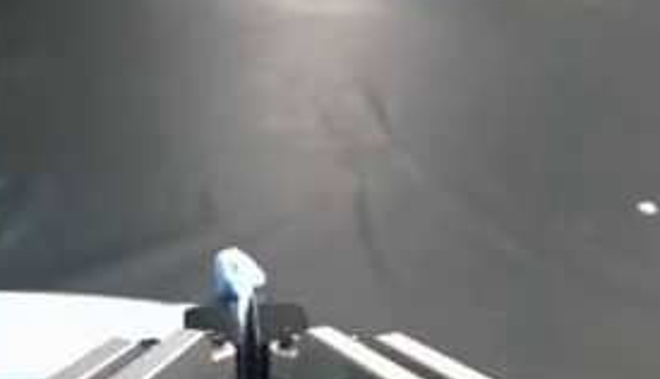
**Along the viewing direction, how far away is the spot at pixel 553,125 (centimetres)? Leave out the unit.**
36.3

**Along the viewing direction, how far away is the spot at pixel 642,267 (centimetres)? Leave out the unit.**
28.3

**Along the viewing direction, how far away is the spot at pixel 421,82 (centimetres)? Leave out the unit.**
38.5

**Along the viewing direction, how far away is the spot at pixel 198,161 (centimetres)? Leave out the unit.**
30.5

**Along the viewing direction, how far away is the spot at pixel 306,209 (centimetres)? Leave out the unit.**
28.7

